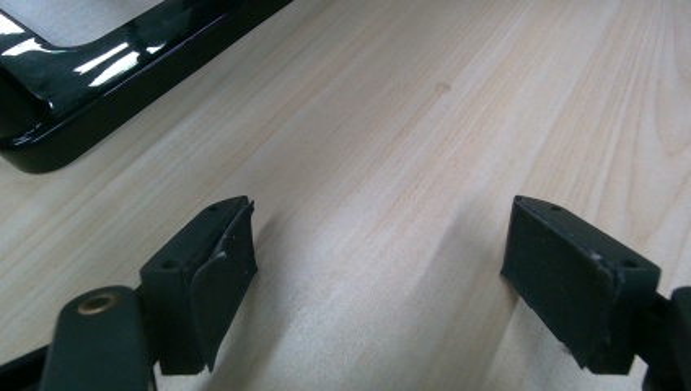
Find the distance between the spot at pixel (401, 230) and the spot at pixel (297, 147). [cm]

4.7

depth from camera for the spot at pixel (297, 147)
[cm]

12.5

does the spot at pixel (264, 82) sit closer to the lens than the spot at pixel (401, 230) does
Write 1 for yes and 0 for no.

0

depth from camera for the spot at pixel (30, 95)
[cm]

10.9

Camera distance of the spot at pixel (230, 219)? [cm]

8.1

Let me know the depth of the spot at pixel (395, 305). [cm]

9.9

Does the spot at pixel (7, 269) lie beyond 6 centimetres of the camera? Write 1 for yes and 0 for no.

1

